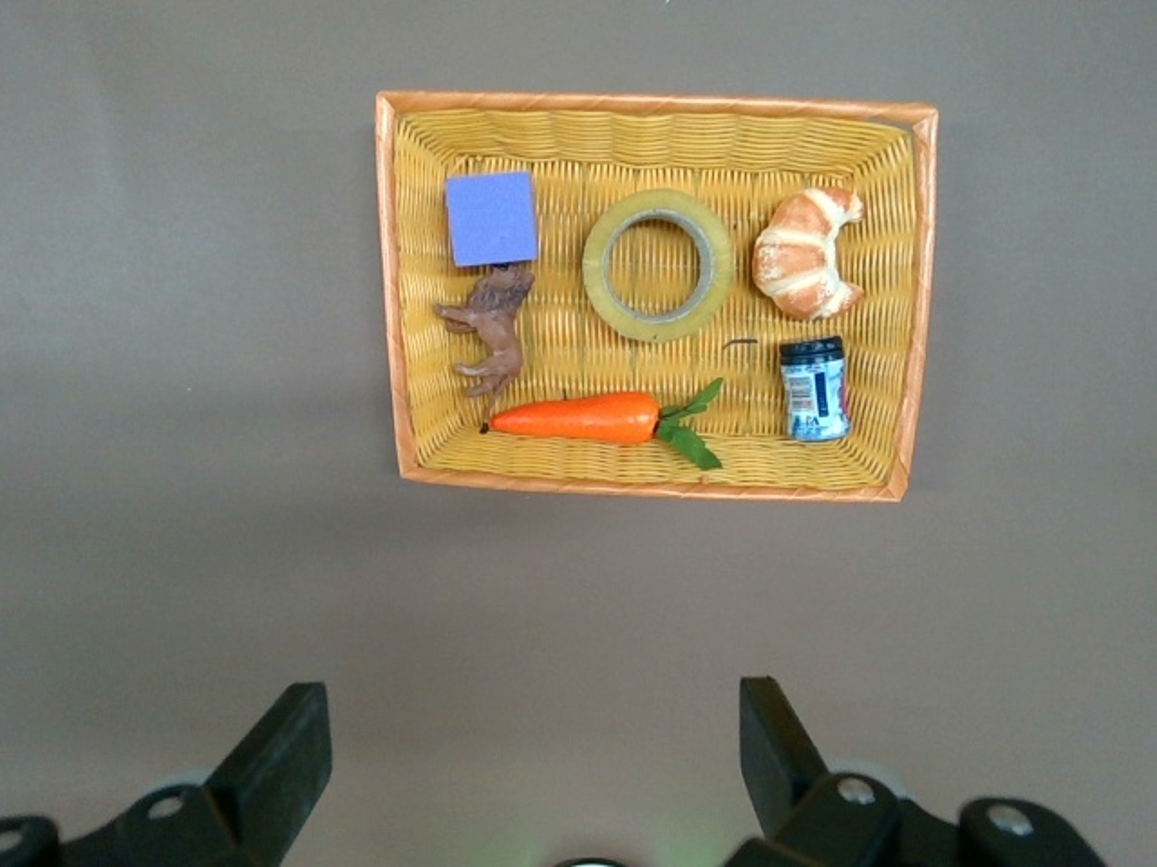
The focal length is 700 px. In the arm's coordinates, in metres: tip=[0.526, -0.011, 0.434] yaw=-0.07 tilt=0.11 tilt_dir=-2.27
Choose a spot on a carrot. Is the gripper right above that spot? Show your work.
Carrot: at (620, 416)
Spot straight below the gripper: (595, 409)
Error right in the image ≈ 0.020 m
Error up in the image ≈ -0.006 m
Image right, in the arm's axes = (cos(yaw), sin(yaw)) = (cos(-0.07), sin(-0.07)) = (0.998, -0.070)
Image up, in the arm's axes = (-sin(yaw), cos(yaw)) = (0.070, 0.998)
Move = error right × image right + error up × image up = 0.020 × (0.998, -0.070) + (-0.006) × (0.070, 0.998) = (0.020, -0.007) m
Goal = tip + move = (0.526, -0.011) + (0.020, -0.007) = (0.546, -0.018) m
Length of the move = √(0.020² + (-0.007)²) = 0.021 m
Lined up (within 0.02 m)? 0.021 ≥ 0.02, so no
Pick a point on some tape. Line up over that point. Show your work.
Tape: at (669, 206)
Spot straight below the gripper: (595, 409)
Error right in the image ≈ 0.056 m
Error up in the image ≈ 0.153 m
Image right, in the arm's axes = (cos(yaw), sin(yaw)) = (cos(-0.07), sin(-0.07)) = (0.998, -0.070)
Image up, in the arm's axes = (-sin(yaw), cos(yaw)) = (0.070, 0.998)
Move = error right × image right + error up × image up = 0.056 × (0.998, -0.070) + 0.153 × (0.070, 0.998) = (0.067, 0.149) m
Goal = tip + move = (0.526, -0.011) + (0.067, 0.149) = (0.593, 0.138) m
Length of the move = √(0.067² + 0.149²) = 0.163 m
Lined up to begin with (within 0.02 m)? 0.163 ≥ 0.02, so no
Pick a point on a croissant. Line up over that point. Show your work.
Croissant: at (792, 262)
Spot straight below the gripper: (595, 409)
Error right in the image ≈ 0.148 m
Error up in the image ≈ 0.112 m
Image right, in the arm's axes = (cos(yaw), sin(yaw)) = (cos(-0.07), sin(-0.07)) = (0.998, -0.070)
Image up, in the arm's axes = (-sin(yaw), cos(yaw)) = (0.070, 0.998)
Move = error right × image right + error up × image up = 0.148 × (0.998, -0.070) + 0.112 × (0.070, 0.998) = (0.156, 0.101) m
Goal = tip + move = (0.526, -0.011) + (0.156, 0.101) = (0.682, 0.090) m
Length of the move = √(0.156² + 0.101²) = 0.186 m
Lined up to begin with (within 0.02 m)? 0.186 ≥ 0.02, so no
